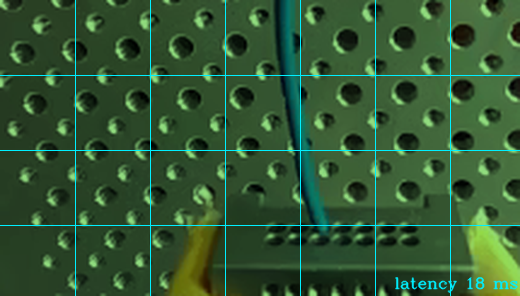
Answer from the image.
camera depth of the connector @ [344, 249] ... 110mm
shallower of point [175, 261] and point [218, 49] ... point [218, 49]
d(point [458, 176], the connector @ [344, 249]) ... 169mm
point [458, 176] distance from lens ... 267mm
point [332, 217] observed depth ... 118mm
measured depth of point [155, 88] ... 276mm
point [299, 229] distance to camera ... 116mm
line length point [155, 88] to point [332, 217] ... 169mm
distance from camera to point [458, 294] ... 106mm
